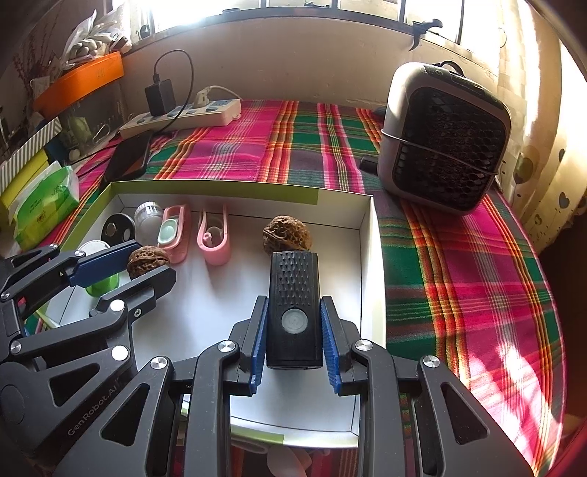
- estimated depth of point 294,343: 98 mm
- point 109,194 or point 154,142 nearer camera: point 109,194
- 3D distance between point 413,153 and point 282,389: 193 mm
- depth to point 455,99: 108 mm
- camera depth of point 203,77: 370 mm
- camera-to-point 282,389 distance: 103 mm
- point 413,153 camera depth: 156 mm
